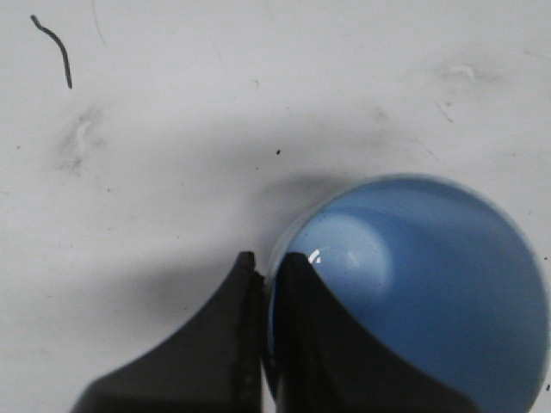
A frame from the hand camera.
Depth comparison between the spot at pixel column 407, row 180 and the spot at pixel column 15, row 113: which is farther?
spot at pixel column 15, row 113
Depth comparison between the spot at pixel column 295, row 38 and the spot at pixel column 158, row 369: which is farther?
spot at pixel column 295, row 38
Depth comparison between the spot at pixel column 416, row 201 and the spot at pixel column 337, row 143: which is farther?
spot at pixel column 337, row 143
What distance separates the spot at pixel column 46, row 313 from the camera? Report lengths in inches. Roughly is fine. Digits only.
7
